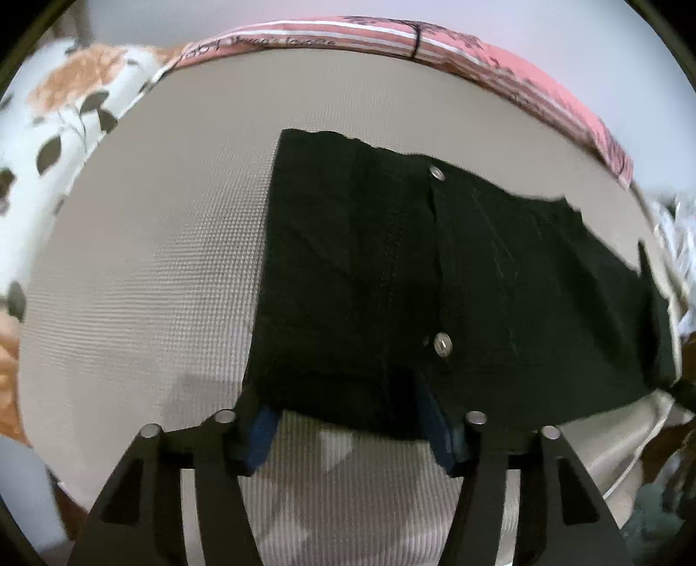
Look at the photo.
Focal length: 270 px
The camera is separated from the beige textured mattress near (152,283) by 15 centimeters.
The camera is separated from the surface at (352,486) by 12 centimeters.
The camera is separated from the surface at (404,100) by 25 centimeters.
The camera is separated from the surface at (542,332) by 15 centimeters.
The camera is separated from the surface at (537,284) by 16 centimeters.
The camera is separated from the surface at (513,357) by 14 centimeters.
